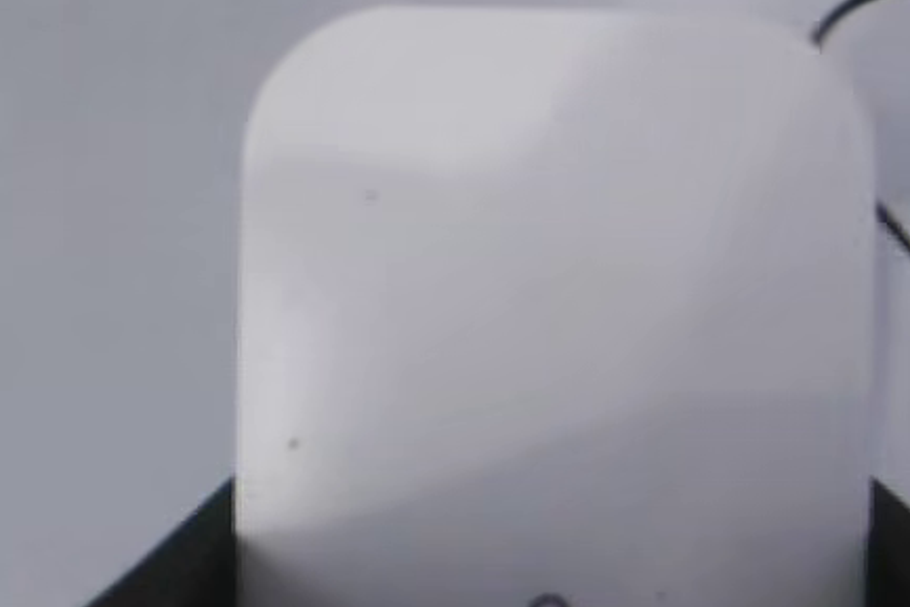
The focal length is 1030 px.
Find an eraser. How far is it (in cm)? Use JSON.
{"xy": [551, 318], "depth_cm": 9.6}
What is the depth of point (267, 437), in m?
0.10
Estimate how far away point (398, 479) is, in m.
0.10
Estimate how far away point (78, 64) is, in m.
0.19
